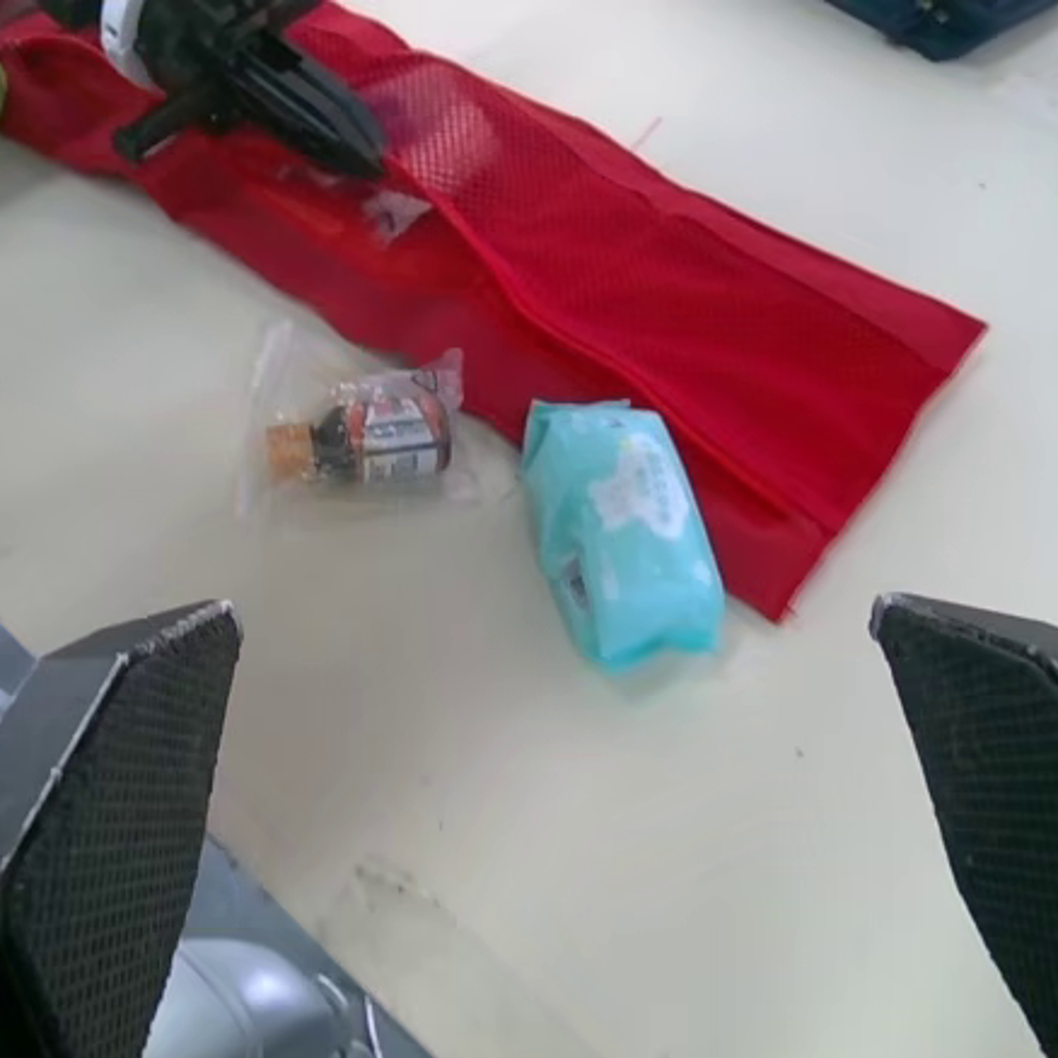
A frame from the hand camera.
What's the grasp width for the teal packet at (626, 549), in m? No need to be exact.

0.05

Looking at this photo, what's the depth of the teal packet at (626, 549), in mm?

285

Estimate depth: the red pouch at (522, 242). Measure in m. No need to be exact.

0.39

